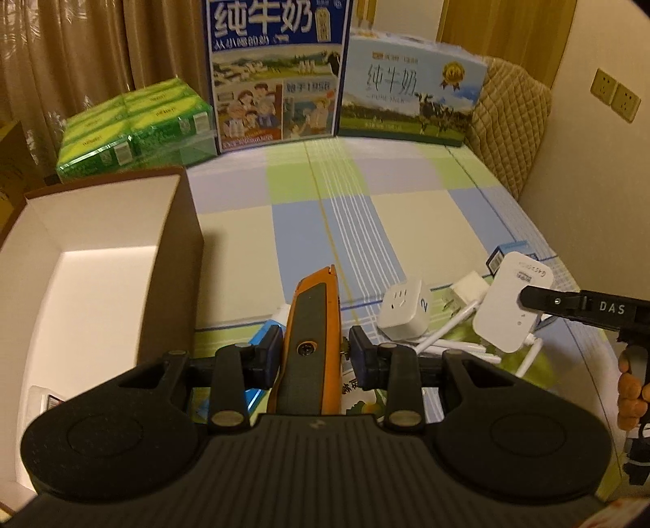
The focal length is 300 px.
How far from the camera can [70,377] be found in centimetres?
23.1

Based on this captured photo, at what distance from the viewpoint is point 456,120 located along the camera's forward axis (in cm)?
52.2

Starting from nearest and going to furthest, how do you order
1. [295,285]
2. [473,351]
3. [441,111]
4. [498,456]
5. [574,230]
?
[498,456]
[473,351]
[295,285]
[441,111]
[574,230]

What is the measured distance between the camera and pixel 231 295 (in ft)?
1.067

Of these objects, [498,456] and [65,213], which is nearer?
[498,456]

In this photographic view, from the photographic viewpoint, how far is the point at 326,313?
0.463 feet

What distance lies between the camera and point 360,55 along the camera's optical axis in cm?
42.2

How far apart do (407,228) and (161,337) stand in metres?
0.338

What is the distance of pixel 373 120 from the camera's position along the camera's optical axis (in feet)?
1.721

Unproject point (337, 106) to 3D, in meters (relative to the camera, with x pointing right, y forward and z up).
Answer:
(0.036, 0.496, 0.271)

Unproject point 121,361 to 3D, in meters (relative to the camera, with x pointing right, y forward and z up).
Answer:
(-0.207, 0.257, -0.110)

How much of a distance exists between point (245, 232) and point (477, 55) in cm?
68.6

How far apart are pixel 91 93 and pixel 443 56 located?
1475mm

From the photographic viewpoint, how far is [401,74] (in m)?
0.450

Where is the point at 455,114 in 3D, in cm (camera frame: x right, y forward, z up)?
(27.4, 51.0, 28.4)

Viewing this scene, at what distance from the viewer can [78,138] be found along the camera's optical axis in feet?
1.170

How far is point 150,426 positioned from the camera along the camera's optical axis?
0.051 metres

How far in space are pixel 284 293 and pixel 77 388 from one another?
0.267 meters

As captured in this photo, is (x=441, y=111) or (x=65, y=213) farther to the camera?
(x=441, y=111)

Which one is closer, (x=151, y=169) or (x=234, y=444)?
(x=234, y=444)

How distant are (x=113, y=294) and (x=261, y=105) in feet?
1.191

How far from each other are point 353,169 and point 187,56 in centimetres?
113.8

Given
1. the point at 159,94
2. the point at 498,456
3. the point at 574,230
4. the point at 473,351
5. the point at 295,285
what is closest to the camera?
the point at 498,456
